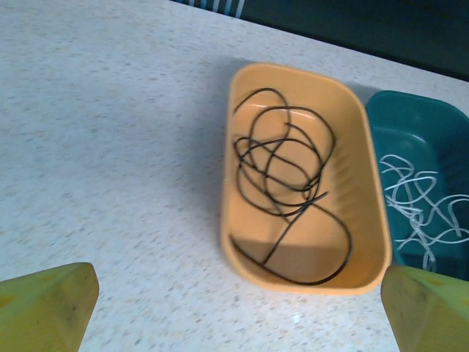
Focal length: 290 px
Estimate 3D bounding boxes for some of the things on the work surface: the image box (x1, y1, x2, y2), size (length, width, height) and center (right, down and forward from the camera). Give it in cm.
- orange plastic tray: [221, 63, 391, 295]; [24.0, 16.2, 6.6]; [6.3, -0.1, 31.2] cm

